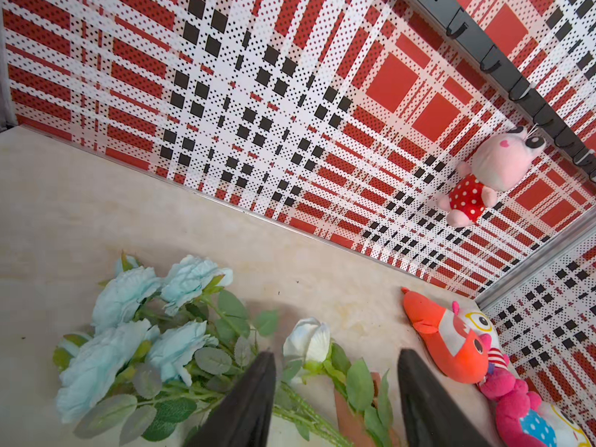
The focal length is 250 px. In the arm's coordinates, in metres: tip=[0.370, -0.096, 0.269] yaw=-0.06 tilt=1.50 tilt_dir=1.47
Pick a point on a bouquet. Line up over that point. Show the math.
Bouquet: at (137, 340)
Where the gripper would land: below the image
Offset right in the image ≈ -0.089 m
Offset up in the image ≈ 0.062 m
Image right, in the arm's axes = (cos(yaw), sin(yaw)) = (cos(-0.06), sin(-0.06)) = (0.998, -0.060)
Image up, in the arm's axes = (-sin(yaw), cos(yaw)) = (0.060, 0.998)
Move = offset right × image right + offset up × image up = -0.089 × (0.998, -0.060) + 0.062 × (0.060, 0.998) = (-0.085, 0.067) m
Target = tip + move = (0.370, -0.096) + (-0.085, 0.067) = (0.285, -0.029) m
Length of the move = √((-0.085)² + 0.067²) = 0.108 m
Lined up already (within 0.02 m)? 0.108 ≥ 0.02, so no
